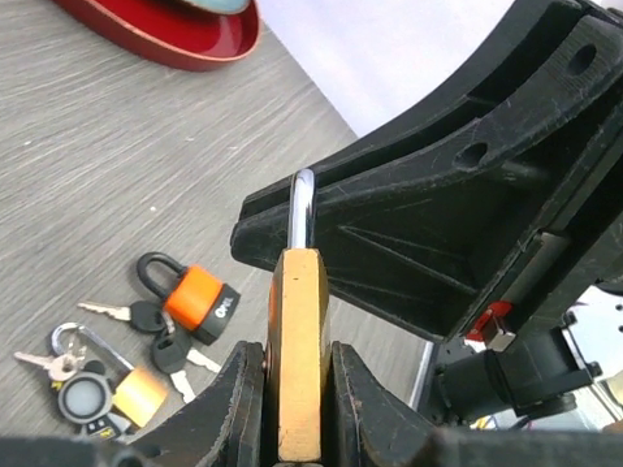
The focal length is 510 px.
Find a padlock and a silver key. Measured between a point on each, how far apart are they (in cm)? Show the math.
Padlock: pixel (199, 301), depth ~ 34.3 cm
Silver key: pixel (180, 379), depth ~ 32.8 cm
Gap in the image plane ~ 5.1 cm
Depth gap = 34.3 - 32.8 = 1.5 cm
Straight-line distance = sqrt(gap in the image plane**2 + depth gap**2) = sqrt(5.1**2 + 1.5**2) = 5.3 cm
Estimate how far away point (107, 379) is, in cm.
27.2
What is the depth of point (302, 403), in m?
0.105
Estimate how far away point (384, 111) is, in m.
0.685
